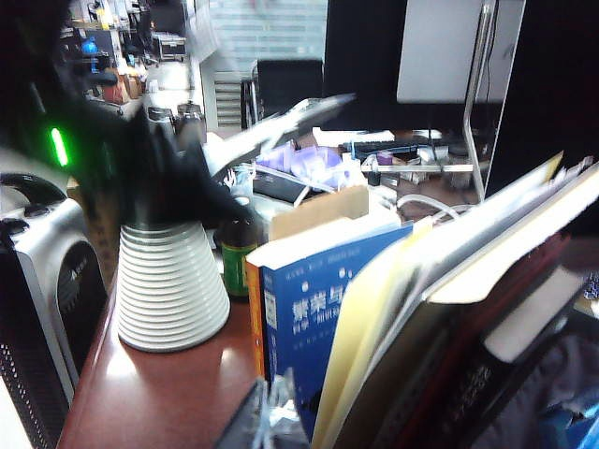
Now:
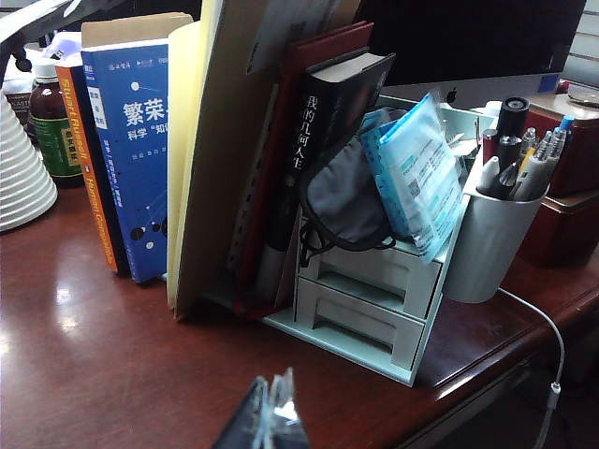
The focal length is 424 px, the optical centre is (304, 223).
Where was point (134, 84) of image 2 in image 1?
[304, 286]
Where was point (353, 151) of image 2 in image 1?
[526, 398]
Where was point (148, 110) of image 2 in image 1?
[313, 306]
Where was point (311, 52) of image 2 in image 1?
[487, 317]
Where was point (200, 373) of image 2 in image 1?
out of view
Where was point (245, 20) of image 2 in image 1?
[418, 328]
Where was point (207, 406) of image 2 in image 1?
out of view
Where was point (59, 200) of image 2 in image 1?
[229, 320]
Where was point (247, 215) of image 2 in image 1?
[394, 431]
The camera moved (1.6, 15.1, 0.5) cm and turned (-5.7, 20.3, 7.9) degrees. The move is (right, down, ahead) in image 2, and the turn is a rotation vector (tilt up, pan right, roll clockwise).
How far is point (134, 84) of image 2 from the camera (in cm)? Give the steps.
Match in image 1: (304, 286)
Lens distortion: small
Corrected for the turn = (304, 286) rotated by (5.7, -20.3, -7.9) degrees = (155, 256)
Parallax in y = 256 − 84 = 172 px
Pixels from centre = 256 − 223 = 33 px
Depth = (focal length × move down − pixels from centre × move ahead) ÷ parallax = (424 × 15.1 − 33 × 0.5) ÷ 172 = (6402.4 − 16.5) ÷ 172 = 6385.9 ÷ 172 = 37.1 cm
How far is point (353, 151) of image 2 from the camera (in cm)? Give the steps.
Match in image 1: (526, 398)
Lens distortion: small
Corrected for the turn = (526, 398) rotated by (5.7, -20.3, -7.9) degrees = (371, 316)
Parallax in y = 316 − 151 = 165 px
Pixels from centre = 316 − 223 = 93 px
Depth = (focal length × move down − pixels from centre × move ahead) ÷ parallax = (424 × 15.1 − 93 × 0.5) ÷ 165 = (6402.4 − 46.5) ÷ 165 = 6355.9 ÷ 165 = 38.5 cm
